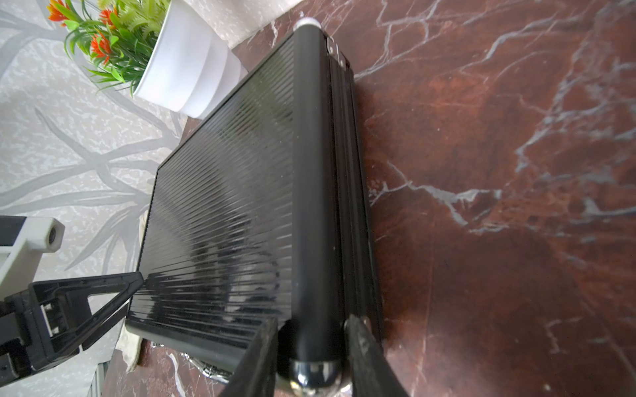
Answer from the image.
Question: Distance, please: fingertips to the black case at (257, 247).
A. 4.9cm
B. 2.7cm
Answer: A. 4.9cm

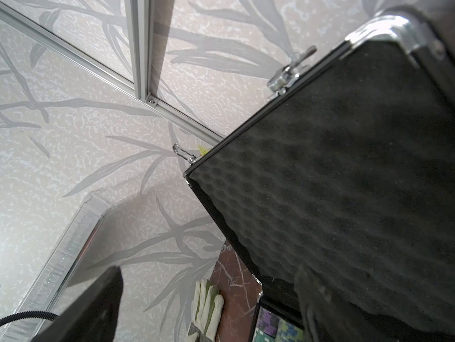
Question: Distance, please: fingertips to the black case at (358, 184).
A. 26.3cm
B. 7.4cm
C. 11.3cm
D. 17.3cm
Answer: C. 11.3cm

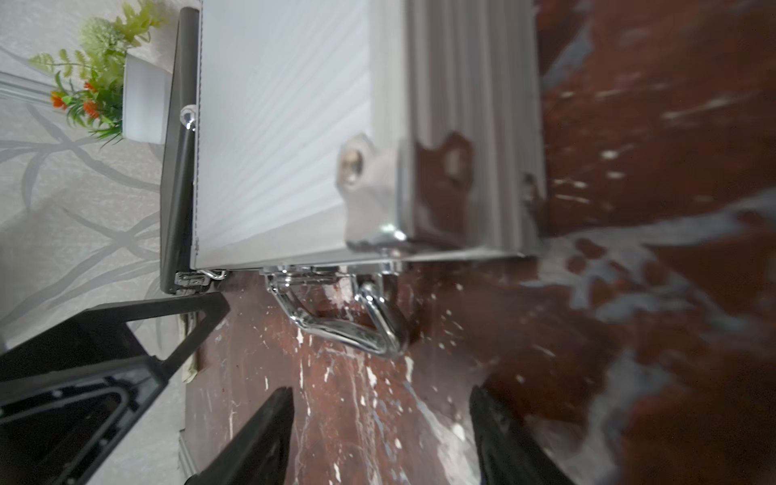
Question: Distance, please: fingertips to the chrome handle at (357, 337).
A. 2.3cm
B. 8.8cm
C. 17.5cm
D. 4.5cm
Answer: D. 4.5cm

